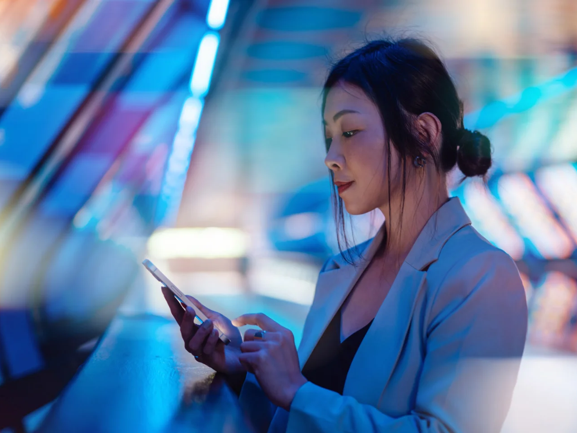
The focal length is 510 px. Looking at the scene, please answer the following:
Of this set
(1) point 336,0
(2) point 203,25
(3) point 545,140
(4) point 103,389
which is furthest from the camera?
(3) point 545,140

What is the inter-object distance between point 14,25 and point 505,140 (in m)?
13.2

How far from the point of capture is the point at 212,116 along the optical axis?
29.5 feet

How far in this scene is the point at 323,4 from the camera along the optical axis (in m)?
5.58

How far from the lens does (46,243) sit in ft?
14.2

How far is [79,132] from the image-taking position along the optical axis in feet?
12.6

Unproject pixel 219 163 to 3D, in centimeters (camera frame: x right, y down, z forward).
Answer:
(-205, -159, 1512)

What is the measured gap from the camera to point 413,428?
0.79 metres

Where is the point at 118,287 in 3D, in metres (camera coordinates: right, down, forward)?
(-1.90, 0.80, 5.62)

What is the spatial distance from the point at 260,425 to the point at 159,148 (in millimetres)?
8993

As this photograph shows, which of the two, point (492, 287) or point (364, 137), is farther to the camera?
point (364, 137)

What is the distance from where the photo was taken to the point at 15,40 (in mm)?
2548

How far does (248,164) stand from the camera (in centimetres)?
1697

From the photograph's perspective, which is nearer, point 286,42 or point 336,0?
point 336,0

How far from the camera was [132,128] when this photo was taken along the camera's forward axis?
580 centimetres

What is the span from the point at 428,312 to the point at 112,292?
15.6ft

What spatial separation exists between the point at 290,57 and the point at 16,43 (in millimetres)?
5439

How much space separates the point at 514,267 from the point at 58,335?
2.47 meters

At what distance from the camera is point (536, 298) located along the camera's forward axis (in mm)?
8837

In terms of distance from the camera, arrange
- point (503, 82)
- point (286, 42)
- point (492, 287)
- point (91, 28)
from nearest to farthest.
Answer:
point (492, 287), point (91, 28), point (286, 42), point (503, 82)

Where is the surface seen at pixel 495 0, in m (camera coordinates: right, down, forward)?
(2.35, -2.46, 5.91)

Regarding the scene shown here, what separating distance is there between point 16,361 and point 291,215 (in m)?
25.1

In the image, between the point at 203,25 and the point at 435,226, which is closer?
the point at 435,226
